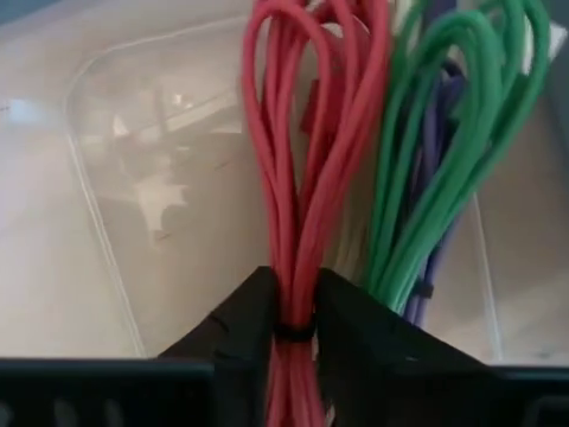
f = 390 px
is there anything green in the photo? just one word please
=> yes
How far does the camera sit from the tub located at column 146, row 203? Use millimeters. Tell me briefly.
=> Somewhere near 109 mm.
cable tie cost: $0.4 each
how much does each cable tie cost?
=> $0.4 each
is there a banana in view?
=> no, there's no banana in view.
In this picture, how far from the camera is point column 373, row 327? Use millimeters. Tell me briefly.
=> 71 mm or so.
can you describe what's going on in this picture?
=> a dark gripper at the bottom of the view is at a bundle of red cable-like cords, tied with a black band. beside it are green and purple bundles, and underneath is a clear or whitish plastic container on a pale surface.
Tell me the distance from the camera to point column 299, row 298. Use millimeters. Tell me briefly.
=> 93 mm or so.
